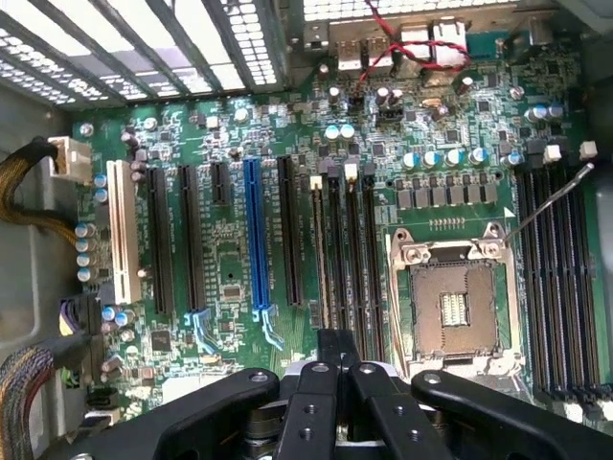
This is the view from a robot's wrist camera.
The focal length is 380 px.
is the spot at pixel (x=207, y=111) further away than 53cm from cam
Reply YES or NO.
NO.
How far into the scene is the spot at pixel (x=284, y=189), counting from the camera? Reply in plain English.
It's roughly 22.7cm from the lens.
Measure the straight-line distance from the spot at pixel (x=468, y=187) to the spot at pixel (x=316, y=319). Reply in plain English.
They're about 12.2cm apart.
